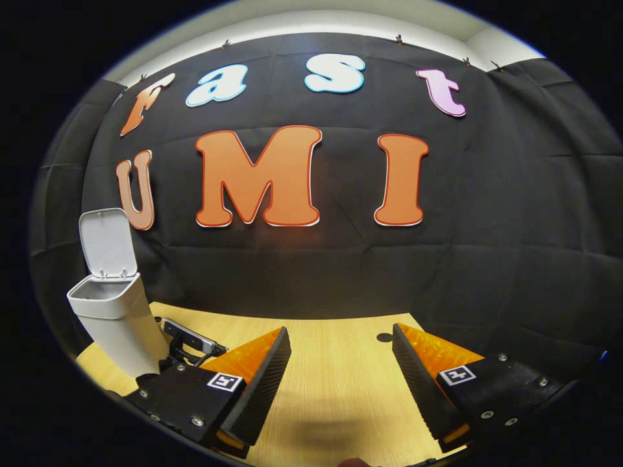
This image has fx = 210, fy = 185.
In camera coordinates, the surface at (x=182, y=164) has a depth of 0.521 m.
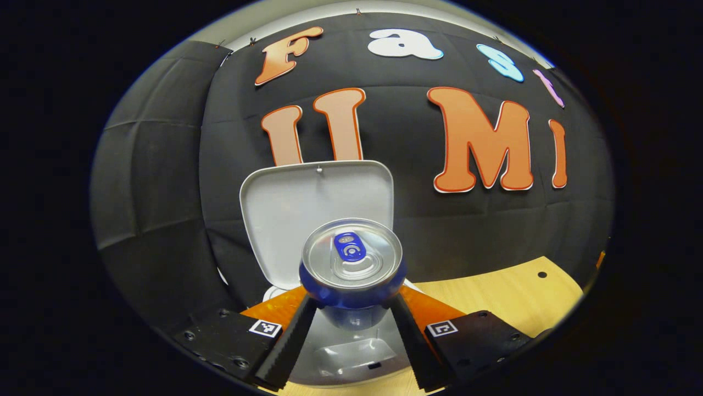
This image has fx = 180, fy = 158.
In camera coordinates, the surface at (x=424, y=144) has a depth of 0.415 m.
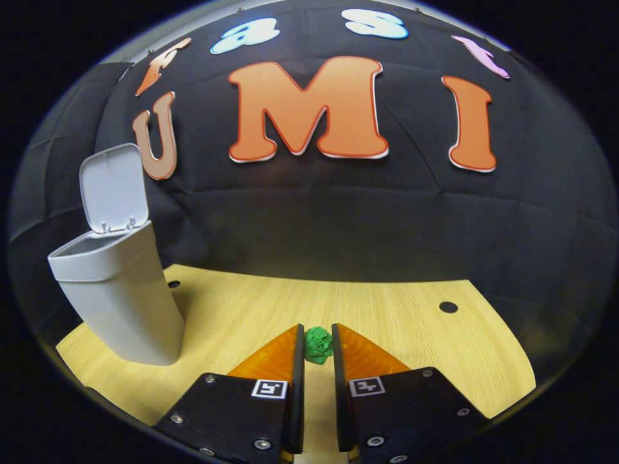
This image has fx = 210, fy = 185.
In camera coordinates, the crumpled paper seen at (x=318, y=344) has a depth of 0.116 m.
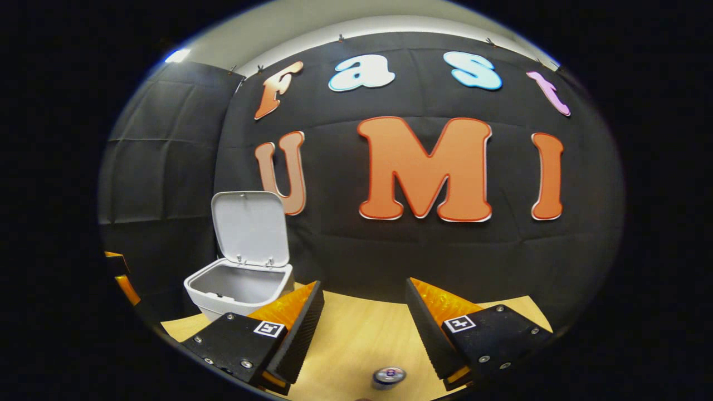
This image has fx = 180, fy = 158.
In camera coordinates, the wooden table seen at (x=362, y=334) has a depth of 0.396 m.
